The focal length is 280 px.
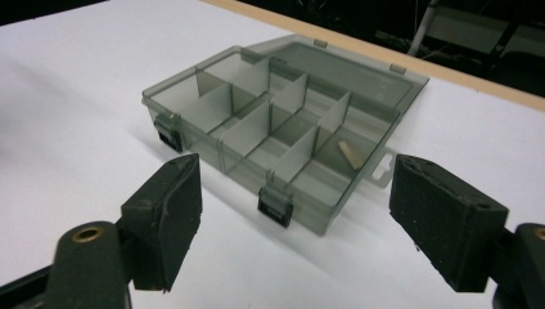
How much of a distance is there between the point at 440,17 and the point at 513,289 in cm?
167.5

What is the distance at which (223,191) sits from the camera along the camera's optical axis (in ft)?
0.76

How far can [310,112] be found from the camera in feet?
1.01

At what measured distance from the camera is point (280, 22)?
52.7 centimetres

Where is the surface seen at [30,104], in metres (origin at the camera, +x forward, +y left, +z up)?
(0.294, 0.256, 0.052)

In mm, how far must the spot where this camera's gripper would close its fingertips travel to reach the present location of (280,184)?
77

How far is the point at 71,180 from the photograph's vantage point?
22.9 cm

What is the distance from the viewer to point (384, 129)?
0.880ft

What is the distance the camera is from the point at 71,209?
211 millimetres

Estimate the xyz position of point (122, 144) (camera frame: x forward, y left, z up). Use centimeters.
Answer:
(26.0, 14.0, 0.9)

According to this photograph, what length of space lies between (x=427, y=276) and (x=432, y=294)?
1.2 cm

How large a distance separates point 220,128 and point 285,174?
0.316 feet

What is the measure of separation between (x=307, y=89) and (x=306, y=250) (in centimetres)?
17.1

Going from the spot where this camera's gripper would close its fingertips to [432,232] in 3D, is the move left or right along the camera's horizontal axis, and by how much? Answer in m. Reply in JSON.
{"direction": "right", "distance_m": 0.036}

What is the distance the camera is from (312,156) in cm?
25.3

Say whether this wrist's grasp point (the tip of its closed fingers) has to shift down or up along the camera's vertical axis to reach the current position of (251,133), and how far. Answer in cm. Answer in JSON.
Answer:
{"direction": "up", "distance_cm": 2.5}

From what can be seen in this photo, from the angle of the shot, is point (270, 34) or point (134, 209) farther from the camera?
point (270, 34)

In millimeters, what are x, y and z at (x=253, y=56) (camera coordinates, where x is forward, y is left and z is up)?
(318, 21, 112)

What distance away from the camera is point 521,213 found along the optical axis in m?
0.23

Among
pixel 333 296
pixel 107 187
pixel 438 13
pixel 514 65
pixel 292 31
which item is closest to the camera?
pixel 333 296

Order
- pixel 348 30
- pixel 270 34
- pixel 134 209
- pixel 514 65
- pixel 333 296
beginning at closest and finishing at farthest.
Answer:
pixel 134 209 < pixel 333 296 < pixel 270 34 < pixel 514 65 < pixel 348 30

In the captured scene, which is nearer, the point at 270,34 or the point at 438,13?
the point at 270,34

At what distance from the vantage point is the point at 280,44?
391 mm

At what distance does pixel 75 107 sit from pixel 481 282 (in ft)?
1.16

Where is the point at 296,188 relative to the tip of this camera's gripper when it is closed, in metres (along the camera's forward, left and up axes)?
(0.070, -0.007, -0.016)

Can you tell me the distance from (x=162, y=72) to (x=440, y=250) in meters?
0.35

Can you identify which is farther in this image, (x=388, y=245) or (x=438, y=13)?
(x=438, y=13)
